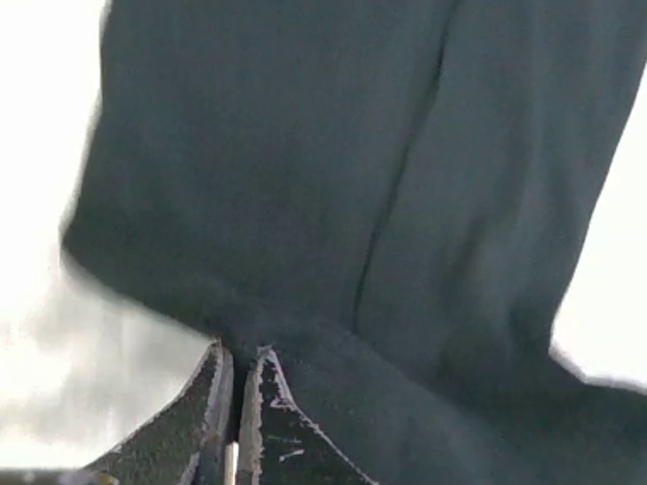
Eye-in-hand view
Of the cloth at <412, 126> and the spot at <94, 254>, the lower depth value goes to the spot at <94, 254>.
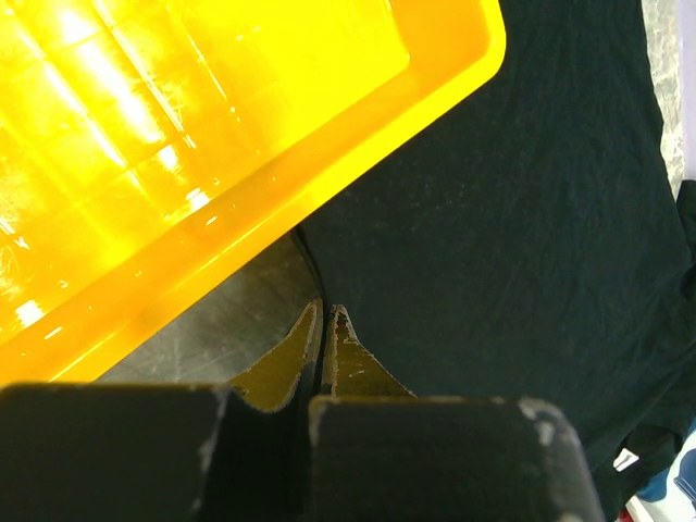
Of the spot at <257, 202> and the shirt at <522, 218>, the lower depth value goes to the spot at <257, 202>.
